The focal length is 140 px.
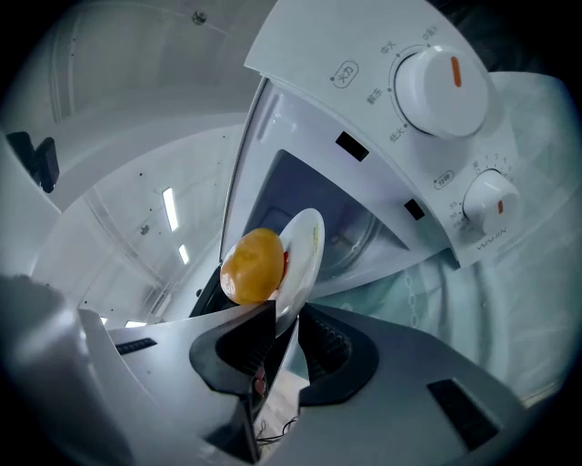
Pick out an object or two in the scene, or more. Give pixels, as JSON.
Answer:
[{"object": "plate", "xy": [308, 250]}]

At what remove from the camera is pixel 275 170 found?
0.391 ft

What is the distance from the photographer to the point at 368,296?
0.198 m

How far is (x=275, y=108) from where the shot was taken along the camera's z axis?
0.075 metres

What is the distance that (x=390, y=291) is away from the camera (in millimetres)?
167

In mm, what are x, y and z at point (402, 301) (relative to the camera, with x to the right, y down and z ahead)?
(151, 91, 142)

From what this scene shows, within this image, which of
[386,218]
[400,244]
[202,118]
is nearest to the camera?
[386,218]

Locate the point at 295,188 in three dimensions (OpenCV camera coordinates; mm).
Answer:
(18, -140, 421)

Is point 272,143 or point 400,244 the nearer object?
point 272,143

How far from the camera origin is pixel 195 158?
106.45 inches

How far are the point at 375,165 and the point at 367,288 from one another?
20.7 centimetres

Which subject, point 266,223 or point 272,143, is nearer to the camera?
point 272,143

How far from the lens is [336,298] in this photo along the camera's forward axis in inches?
10.40

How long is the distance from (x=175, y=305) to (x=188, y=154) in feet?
14.746

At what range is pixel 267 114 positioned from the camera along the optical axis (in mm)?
80

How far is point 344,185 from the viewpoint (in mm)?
104

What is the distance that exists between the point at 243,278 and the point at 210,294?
232mm

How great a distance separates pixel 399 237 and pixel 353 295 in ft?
0.512
